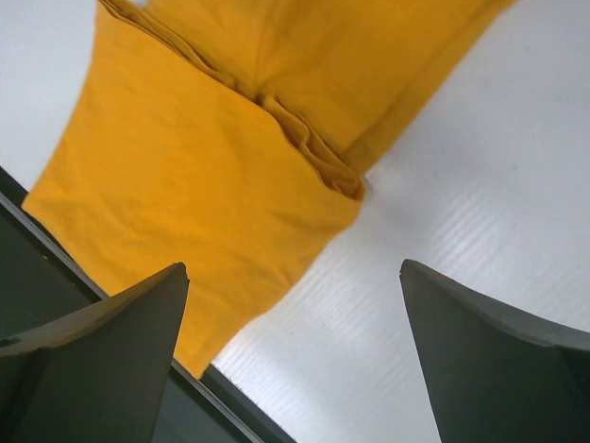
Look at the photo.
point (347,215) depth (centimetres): 22.4
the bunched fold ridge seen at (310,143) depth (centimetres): 23.5
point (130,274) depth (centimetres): 29.2
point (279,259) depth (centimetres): 25.8
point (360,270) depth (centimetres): 25.6
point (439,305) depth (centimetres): 11.1
